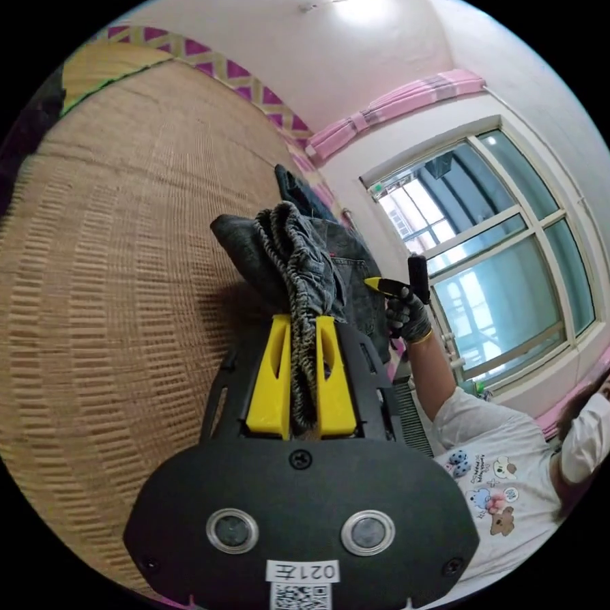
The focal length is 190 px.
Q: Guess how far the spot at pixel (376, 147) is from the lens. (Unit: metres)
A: 1.603m
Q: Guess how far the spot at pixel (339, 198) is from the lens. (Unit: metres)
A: 1.852m
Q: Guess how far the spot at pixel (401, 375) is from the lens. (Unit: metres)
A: 1.573m
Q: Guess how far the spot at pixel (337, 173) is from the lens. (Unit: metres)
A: 1.846m
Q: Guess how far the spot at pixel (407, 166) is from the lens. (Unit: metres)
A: 1.635m
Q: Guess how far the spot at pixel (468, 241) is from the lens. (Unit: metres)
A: 1.493m
